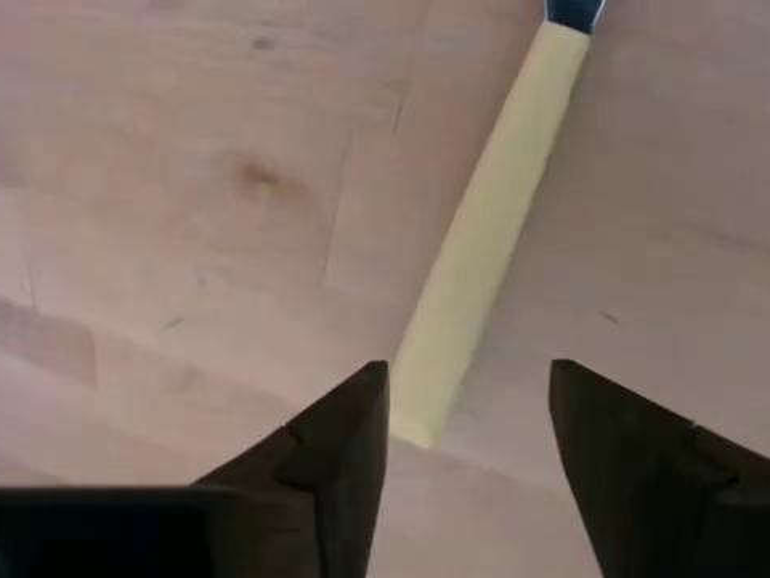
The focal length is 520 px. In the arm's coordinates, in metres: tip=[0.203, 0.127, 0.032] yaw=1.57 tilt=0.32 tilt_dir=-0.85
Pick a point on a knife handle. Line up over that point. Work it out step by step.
Knife handle: at (483, 222)
Spot straight below the gripper: (489, 296)
Offset right in the image ~ -0.003 m
Offset up in the image ~ 0.020 m
Image right, in the arm's axes = (cos(yaw), sin(yaw)) = (cos(1.57), sin(1.57)) = (0.001, 1.000)
Image up, in the arm's axes = (-sin(yaw), cos(yaw)) = (-1.000, 0.001)
Move = offset right * image right + offset up * image up = -0.003 * (0.001, 1.000) + 0.020 * (-1.000, 0.001) = (-0.020, -0.003) m
Target = tip + move = (0.203, 0.127) + (-0.020, -0.003) = (0.183, 0.124) m
Distance to move = sqrt((-0.020)**2 + (-0.003)**2) = 0.02022 m
Lined up to begin with (within 0.02 m)? 0.02022 >= 0.02, so no
